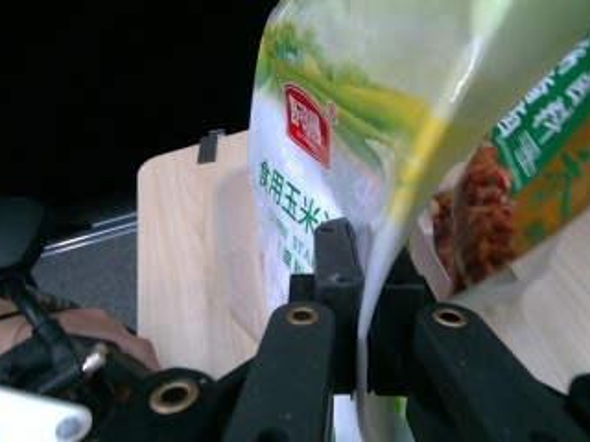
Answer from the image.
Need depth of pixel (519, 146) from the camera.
0.269 meters

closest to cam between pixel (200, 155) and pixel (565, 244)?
pixel (565, 244)

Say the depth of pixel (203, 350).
0.336 meters

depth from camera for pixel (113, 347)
0.204 meters

